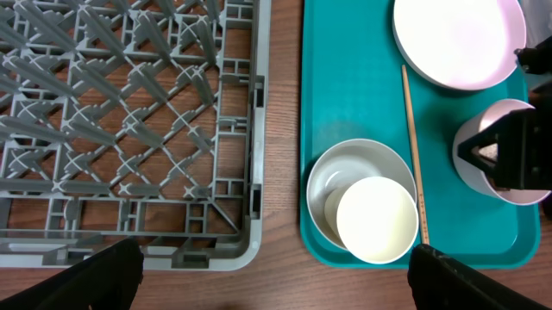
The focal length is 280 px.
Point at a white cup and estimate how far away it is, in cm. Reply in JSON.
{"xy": [371, 211], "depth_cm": 25.0}
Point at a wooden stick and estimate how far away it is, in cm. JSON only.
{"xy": [405, 74], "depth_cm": 36.4}
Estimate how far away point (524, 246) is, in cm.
34.6
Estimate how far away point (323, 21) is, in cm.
36.7
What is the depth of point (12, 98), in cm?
30.5
